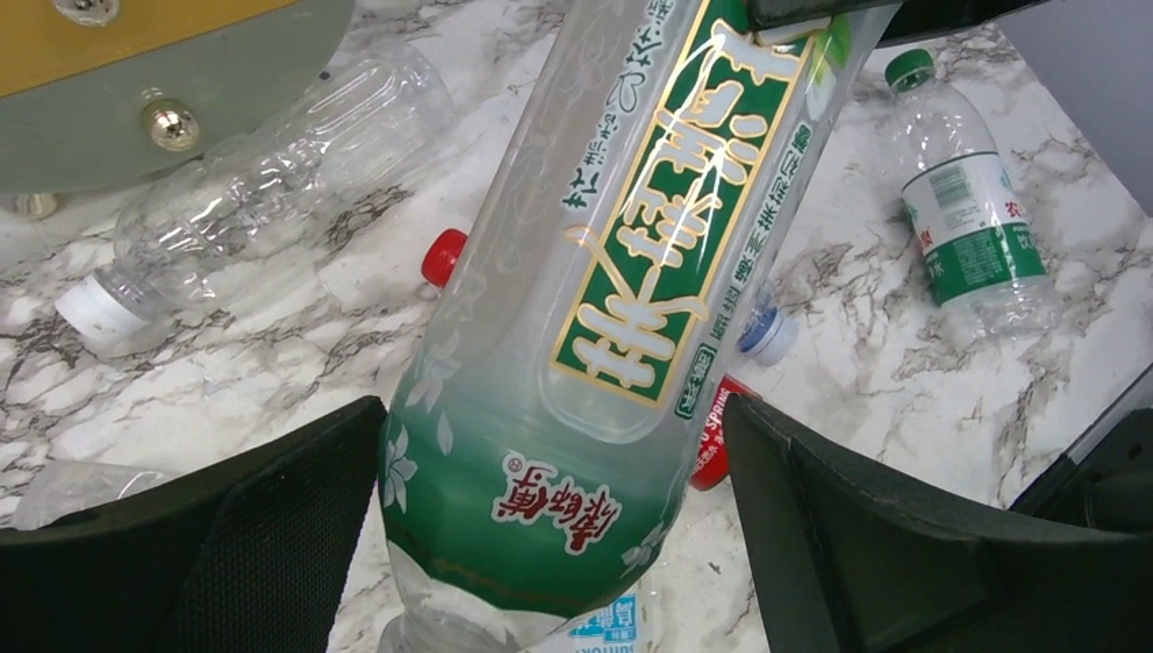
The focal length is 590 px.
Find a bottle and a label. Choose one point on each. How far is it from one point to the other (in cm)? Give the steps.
Bottle: at (994, 291), depth ≈ 38.3 cm
Label: at (967, 211), depth ≈ 39.2 cm
Offset across the image ≈ 5.6 cm
Depth offset = 39.2 - 38.3 = 0.9 cm
Straight-line distance = √(offset across the image² + depth offset²) = √(5.6² + 0.9²) = 5.7 cm
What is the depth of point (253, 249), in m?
0.325
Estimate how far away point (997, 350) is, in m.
0.433
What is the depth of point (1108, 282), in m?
0.481
